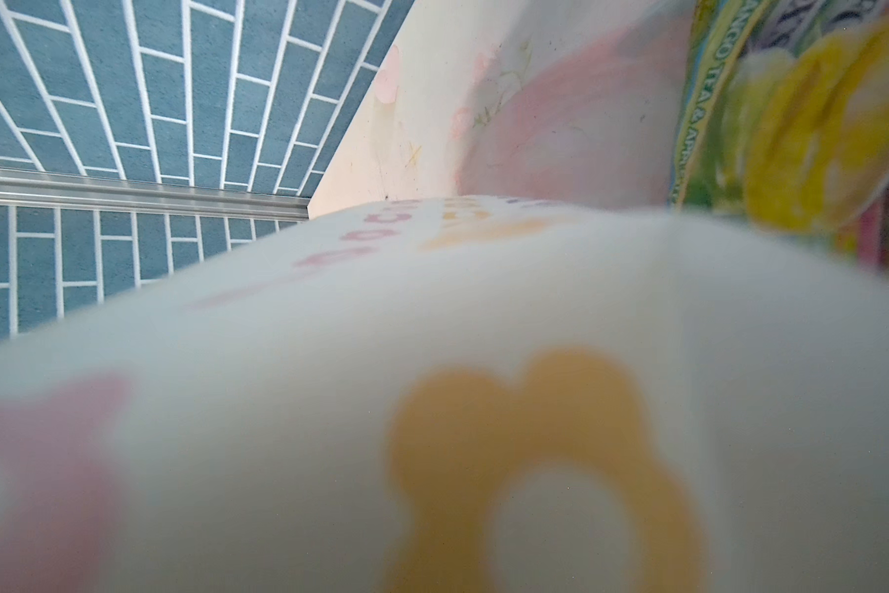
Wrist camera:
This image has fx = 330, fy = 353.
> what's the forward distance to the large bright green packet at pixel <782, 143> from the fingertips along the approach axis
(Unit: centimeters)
4.8 centimeters forward.
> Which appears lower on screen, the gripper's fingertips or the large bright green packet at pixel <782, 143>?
The gripper's fingertips are lower in the image.
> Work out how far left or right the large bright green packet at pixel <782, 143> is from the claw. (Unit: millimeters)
Looks like 109 millimeters to the right.
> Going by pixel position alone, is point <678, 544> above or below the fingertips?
Point <678, 544> appears below the fingertips in the image.
